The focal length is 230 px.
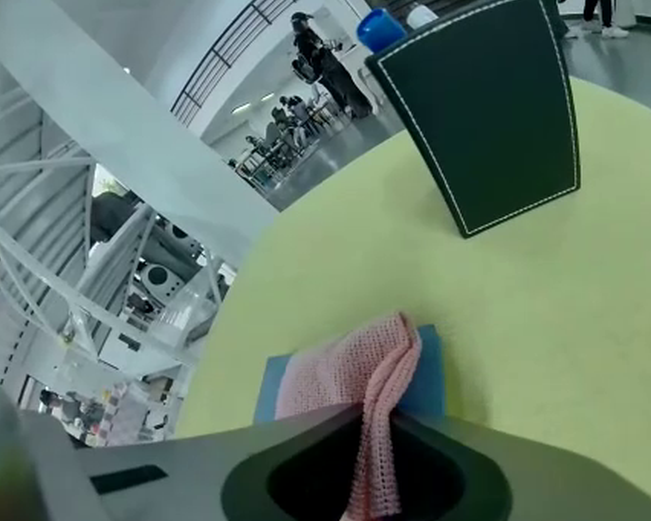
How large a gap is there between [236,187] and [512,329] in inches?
41.19

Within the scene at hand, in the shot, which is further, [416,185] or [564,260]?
[416,185]

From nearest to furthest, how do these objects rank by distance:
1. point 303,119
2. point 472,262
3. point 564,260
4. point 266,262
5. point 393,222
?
point 564,260
point 472,262
point 393,222
point 266,262
point 303,119

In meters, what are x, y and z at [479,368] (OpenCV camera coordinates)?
(0.069, 0.049, 0.083)

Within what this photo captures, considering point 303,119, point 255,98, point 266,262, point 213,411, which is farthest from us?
point 255,98

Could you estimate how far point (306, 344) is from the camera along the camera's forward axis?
0.609 feet

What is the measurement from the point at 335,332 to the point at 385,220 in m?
0.112

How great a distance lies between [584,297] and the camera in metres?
0.063

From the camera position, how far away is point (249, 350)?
0.822 ft

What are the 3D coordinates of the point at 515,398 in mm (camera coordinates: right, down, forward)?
(76, 56, 64)

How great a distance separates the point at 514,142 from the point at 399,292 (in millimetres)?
111

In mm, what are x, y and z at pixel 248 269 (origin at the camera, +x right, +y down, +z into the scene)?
(-145, 15, 438)

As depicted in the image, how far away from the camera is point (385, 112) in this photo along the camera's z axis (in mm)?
2206

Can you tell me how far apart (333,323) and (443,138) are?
0.144 m

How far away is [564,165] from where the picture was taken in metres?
0.082

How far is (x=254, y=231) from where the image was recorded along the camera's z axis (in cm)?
98.6

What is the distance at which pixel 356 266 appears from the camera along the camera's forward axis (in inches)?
7.86

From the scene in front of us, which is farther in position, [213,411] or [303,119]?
[303,119]

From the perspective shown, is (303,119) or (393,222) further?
(303,119)

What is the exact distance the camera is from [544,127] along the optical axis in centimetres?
7.5

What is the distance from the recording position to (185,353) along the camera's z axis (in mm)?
779

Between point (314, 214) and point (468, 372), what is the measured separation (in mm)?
308

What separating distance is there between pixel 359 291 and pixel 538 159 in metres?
0.146
